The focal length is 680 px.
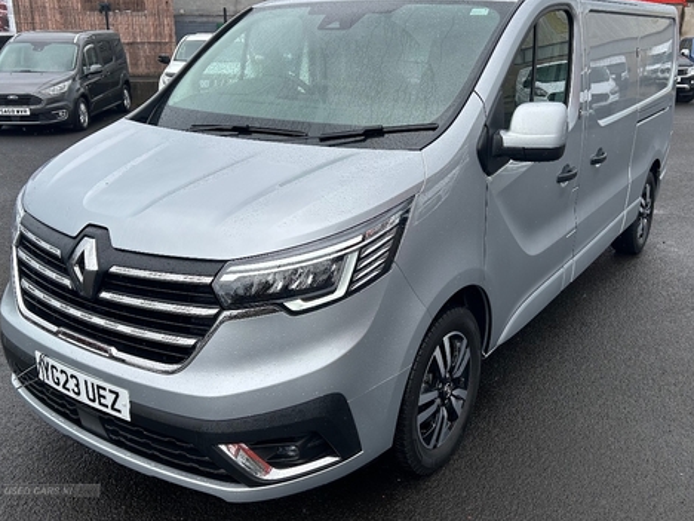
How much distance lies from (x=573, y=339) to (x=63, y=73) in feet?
38.1

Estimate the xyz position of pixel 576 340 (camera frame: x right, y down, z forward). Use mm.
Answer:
(1425, 497, 4254)

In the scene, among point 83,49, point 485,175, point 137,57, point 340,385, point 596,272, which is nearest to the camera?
point 340,385

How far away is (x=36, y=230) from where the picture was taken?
8.42 ft

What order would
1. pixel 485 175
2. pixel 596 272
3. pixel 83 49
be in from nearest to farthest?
pixel 485 175
pixel 596 272
pixel 83 49

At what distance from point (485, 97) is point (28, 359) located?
207 cm

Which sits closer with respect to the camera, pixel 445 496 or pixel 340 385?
pixel 340 385

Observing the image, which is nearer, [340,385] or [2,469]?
[340,385]

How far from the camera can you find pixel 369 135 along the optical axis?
2750mm

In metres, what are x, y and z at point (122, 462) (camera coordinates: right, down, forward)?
(-0.80, 0.72, 2.48)

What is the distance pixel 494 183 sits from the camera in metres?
2.87

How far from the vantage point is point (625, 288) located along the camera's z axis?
5101 millimetres

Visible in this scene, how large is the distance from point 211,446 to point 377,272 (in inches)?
30.2

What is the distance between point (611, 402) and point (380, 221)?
1975 millimetres

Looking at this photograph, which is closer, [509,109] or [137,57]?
[509,109]

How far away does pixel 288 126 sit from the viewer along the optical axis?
116 inches

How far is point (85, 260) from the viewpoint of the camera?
7.59ft

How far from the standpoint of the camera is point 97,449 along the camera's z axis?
254 cm

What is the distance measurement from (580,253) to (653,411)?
103 cm

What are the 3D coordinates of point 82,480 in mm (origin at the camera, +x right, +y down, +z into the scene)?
(-1111, 920, 2941)

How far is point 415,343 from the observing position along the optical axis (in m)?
2.48

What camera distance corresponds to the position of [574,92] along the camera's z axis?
11.8ft

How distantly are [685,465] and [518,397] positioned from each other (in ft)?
2.78
